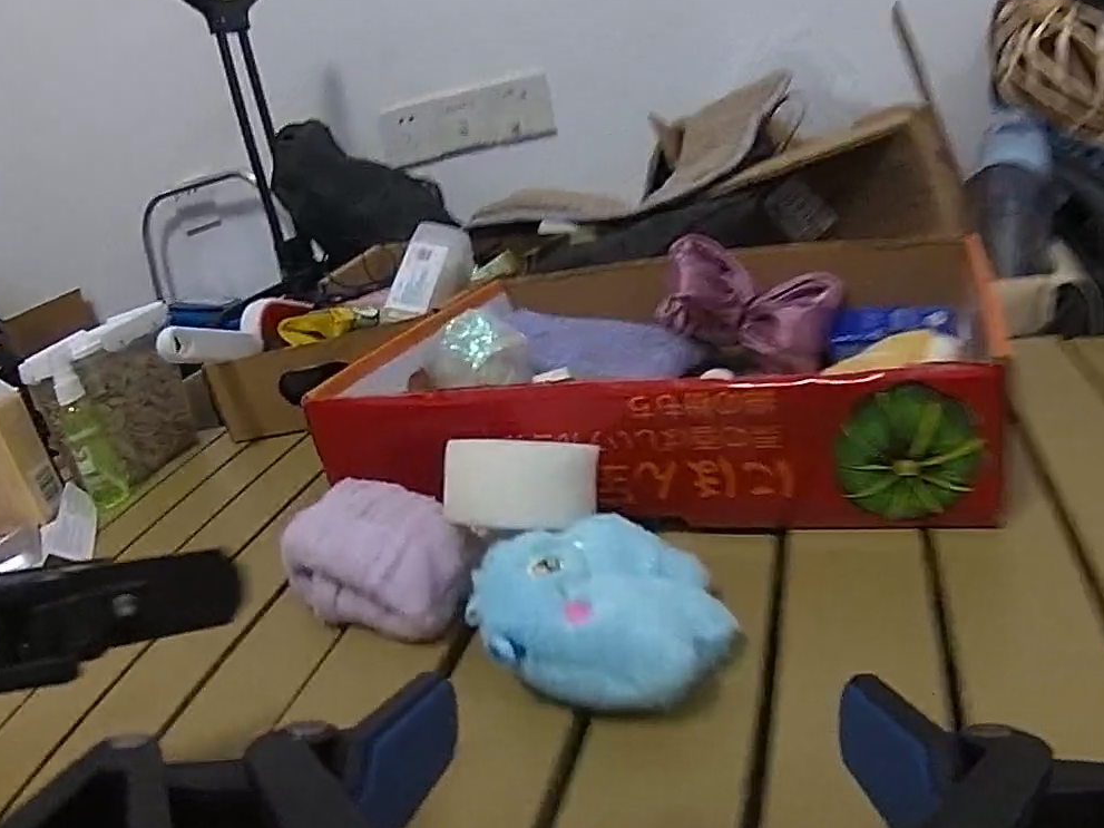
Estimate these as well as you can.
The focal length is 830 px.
Operator: How wide is the light blue plush near <601, 616>, for grasping purposes (cm)? Just the number.
Robot: 8.5
Operator: How far apart, point to point, are the light blue plush near <601, 616> and the box near <860, 450> (cm)? Just the number.
Robot: 12.2
Operator: What's the camera's distance to the wicker ball near <1065, 64> (cm)? Just the number.
Robot: 72.3
